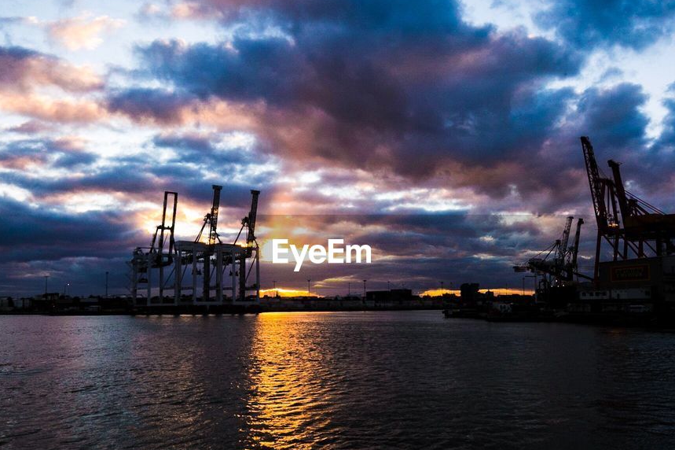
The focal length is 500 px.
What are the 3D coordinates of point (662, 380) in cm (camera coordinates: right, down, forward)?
(1856, 889, 2605)

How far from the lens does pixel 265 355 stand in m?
46.4

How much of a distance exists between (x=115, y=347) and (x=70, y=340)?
52.5 feet

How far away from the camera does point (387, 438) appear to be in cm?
1601

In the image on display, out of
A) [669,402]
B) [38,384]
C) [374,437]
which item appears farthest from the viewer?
[38,384]

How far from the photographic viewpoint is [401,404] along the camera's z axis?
21.5 m

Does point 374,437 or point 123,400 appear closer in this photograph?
point 374,437

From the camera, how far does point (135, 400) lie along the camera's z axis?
24.3 meters

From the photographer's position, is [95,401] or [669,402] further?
[95,401]

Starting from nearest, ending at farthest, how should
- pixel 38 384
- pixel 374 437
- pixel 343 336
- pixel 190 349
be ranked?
pixel 374 437 → pixel 38 384 → pixel 190 349 → pixel 343 336

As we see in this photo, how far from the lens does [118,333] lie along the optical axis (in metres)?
80.2

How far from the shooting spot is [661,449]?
13474 millimetres

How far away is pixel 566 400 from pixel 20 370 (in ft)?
117

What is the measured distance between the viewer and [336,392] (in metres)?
25.7

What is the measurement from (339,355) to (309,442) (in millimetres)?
30444

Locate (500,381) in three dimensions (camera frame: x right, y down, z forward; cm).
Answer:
(935, 900, 2718)

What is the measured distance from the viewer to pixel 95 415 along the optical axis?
20997 millimetres

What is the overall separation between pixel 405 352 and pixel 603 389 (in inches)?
940

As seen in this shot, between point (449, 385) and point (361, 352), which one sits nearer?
point (449, 385)

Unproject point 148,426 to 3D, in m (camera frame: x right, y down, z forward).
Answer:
(-6.80, 7.42, 18.96)

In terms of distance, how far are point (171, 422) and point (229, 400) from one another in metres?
4.98

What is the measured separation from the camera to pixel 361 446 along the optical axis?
15.2 m

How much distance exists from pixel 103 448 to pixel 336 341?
50.6 meters
